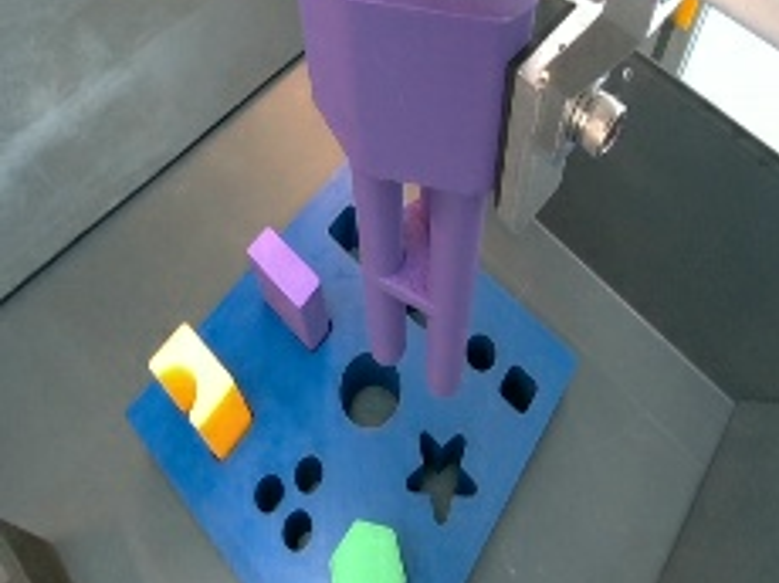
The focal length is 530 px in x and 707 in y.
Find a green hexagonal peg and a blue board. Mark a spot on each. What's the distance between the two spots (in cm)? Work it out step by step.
Green hexagonal peg: at (367, 581), depth ≈ 27.4 cm
Blue board: at (509, 377), depth ≈ 39.5 cm
Difference across the image ≈ 10.8 cm
Depth difference = 39.5 - 27.4 = 12.1 cm
Straight-line distance = sqrt(difference across the image^2 + depth difference^2) = sqrt(10.8^2 + 12.1^2) = 16.2 cm
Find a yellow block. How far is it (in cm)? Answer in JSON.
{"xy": [198, 381], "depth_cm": 31.8}
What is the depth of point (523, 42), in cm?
11.3
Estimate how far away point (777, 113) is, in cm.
44.9
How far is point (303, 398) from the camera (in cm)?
36.8
